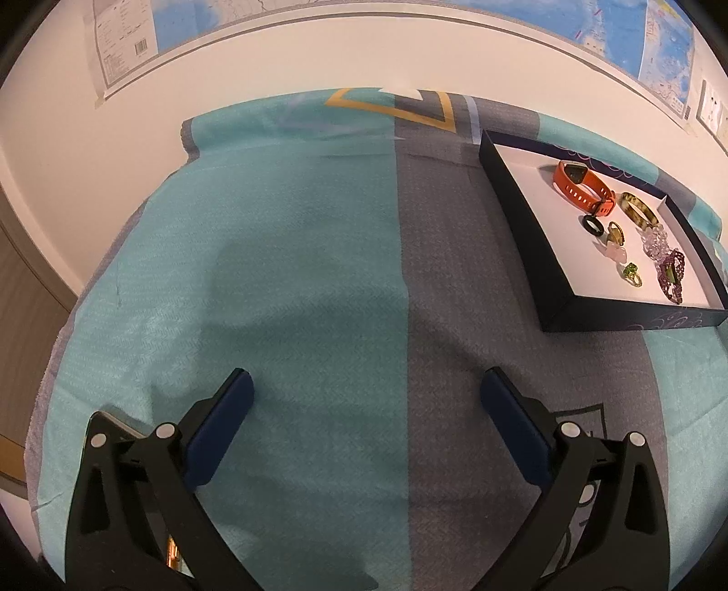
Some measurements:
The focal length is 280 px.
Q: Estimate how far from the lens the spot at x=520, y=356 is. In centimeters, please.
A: 11.5
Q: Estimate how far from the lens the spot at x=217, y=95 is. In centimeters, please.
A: 25.1
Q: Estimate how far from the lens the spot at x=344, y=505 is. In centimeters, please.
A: 8.1
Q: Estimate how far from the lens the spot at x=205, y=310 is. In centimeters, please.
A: 13.2
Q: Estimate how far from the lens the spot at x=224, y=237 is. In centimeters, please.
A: 16.5
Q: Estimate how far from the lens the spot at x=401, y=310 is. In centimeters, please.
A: 13.0
